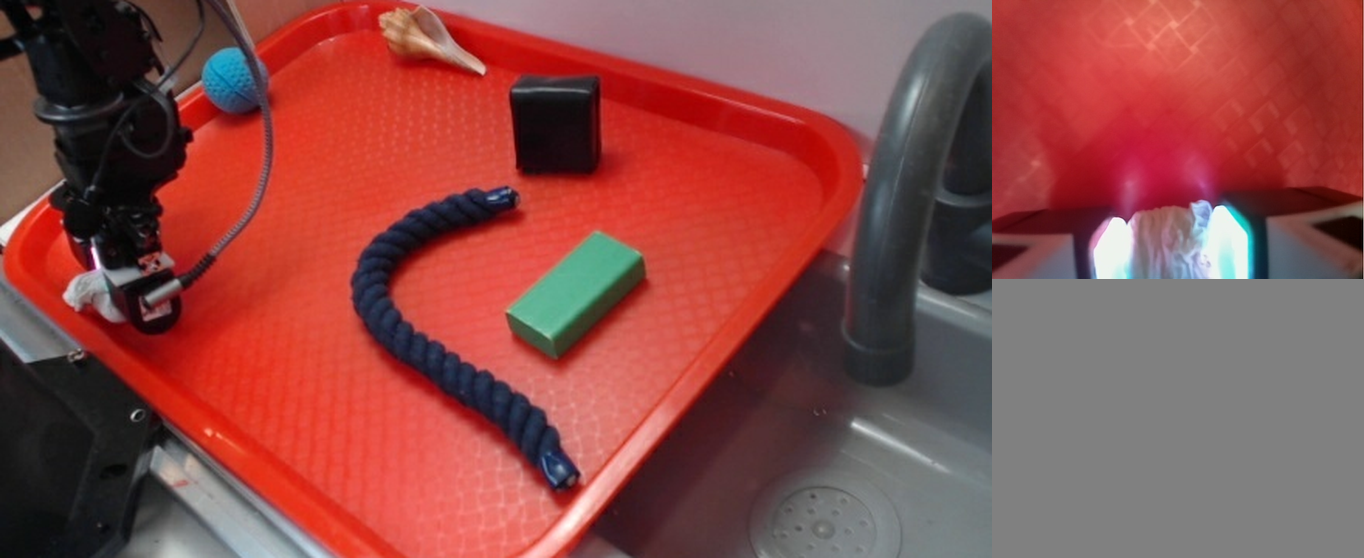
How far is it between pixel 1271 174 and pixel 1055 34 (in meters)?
0.079

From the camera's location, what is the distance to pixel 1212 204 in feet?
0.213

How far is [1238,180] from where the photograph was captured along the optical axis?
0.210 ft

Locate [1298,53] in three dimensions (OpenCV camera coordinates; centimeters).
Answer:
(4.0, -2.7, 5.5)

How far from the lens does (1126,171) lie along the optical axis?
60 millimetres

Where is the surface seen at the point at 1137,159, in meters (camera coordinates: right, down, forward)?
(-0.010, 0.006, 0.060)

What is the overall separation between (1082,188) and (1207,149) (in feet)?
0.137

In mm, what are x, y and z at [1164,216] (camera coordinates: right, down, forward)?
(-1, 25, 63)

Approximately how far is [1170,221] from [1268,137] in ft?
0.138

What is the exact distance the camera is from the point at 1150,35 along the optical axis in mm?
51

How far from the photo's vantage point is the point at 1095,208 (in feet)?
0.203

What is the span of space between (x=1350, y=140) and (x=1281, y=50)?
4.3 cm

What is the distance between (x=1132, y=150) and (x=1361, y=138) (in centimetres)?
8.3

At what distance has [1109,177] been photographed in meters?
0.060

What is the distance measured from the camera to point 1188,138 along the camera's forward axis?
2.33 inches

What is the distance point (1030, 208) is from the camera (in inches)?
2.41

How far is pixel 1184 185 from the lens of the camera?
2.48 inches

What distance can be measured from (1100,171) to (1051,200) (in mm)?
20
